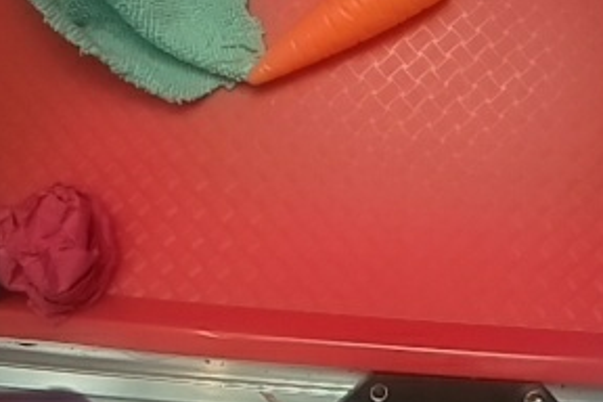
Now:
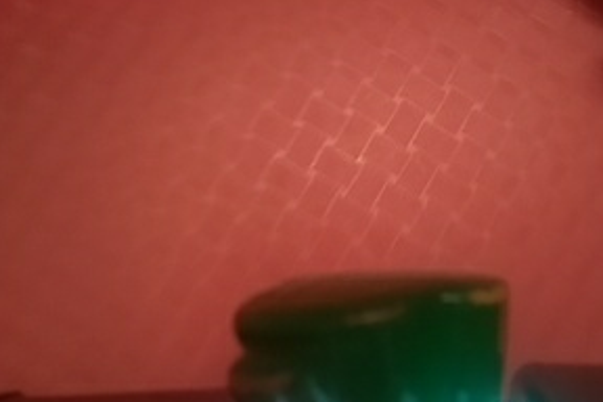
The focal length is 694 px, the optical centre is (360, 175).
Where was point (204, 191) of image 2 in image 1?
out of view
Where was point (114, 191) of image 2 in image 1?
out of view
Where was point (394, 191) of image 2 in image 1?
out of view
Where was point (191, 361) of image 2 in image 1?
out of view
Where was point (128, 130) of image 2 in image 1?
out of view
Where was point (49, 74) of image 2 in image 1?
out of view
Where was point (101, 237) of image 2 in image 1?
out of view
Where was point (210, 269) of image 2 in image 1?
out of view
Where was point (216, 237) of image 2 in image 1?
out of view
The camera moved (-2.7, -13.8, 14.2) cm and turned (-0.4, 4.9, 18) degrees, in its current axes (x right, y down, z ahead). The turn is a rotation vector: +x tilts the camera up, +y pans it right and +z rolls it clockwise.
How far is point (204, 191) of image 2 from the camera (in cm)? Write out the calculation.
In image 1: out of view, so can't triangulate
Depth ≈ 16.6 cm
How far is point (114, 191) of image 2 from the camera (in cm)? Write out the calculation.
In image 1: out of view, so can't triangulate
Depth ≈ 16.5 cm
